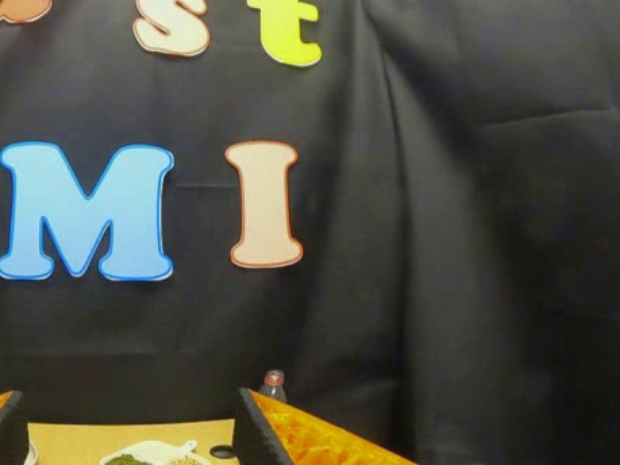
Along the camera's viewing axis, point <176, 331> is 84 centimeters out.
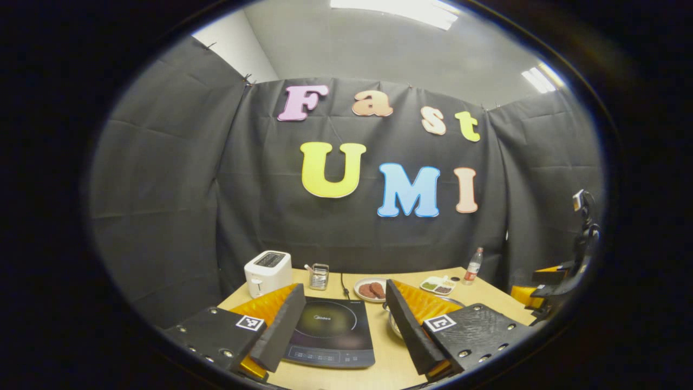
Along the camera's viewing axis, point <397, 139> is 93 centimeters out.
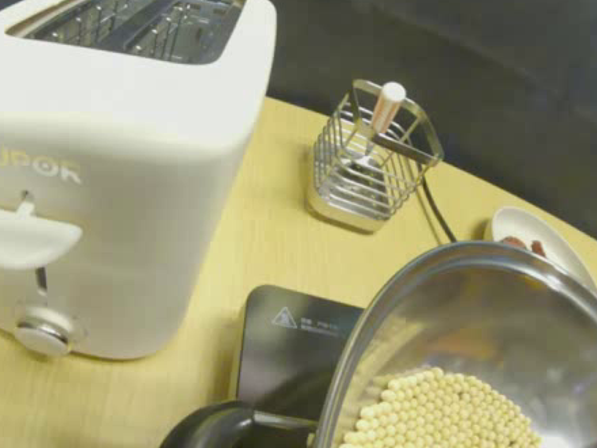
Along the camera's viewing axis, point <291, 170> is 41 centimeters out.
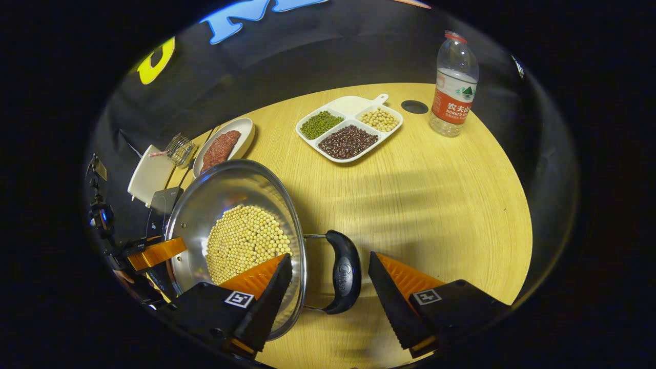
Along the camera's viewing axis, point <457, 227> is 14 centimeters out.
